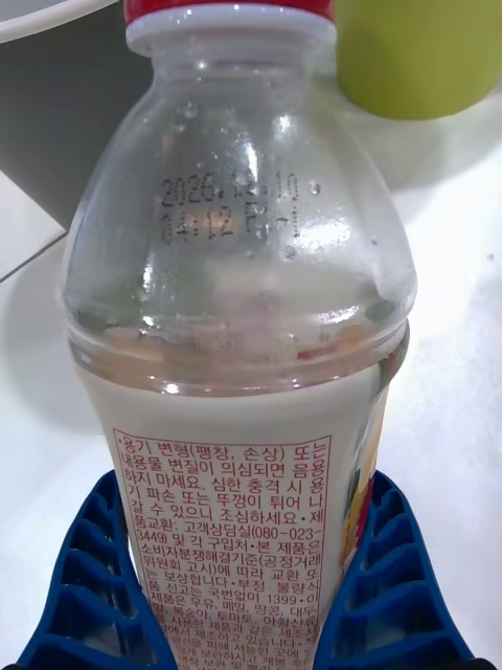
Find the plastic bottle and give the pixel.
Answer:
(234, 314)

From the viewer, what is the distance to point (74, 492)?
0.30 meters

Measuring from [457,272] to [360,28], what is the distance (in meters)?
0.22

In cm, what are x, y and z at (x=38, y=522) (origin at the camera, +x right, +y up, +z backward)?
(-15.2, -13.3, -29.3)

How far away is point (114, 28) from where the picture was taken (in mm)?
136

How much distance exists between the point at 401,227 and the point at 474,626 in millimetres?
271

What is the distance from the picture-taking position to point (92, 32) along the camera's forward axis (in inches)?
5.31

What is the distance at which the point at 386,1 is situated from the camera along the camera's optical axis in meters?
0.30

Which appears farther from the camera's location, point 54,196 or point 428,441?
point 428,441

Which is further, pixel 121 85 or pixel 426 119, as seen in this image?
pixel 426 119

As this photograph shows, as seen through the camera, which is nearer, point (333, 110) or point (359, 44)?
point (359, 44)

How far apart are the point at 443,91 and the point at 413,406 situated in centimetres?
27.5

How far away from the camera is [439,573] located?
9.45 inches

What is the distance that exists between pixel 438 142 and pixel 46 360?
0.39 meters

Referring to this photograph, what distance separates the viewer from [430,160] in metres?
0.36

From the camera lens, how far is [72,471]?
0.995 feet

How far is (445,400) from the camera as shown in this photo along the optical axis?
27.8 cm

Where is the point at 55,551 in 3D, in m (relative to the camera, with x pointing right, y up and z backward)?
(-0.135, -0.149, -0.283)
